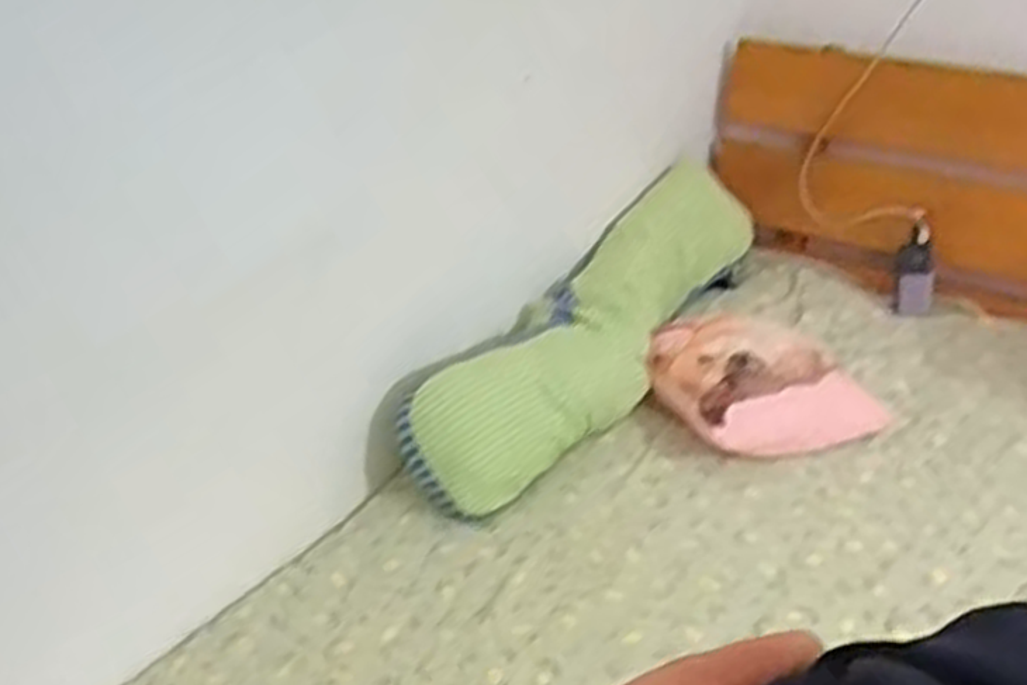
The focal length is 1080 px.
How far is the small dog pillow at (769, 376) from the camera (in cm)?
149.3
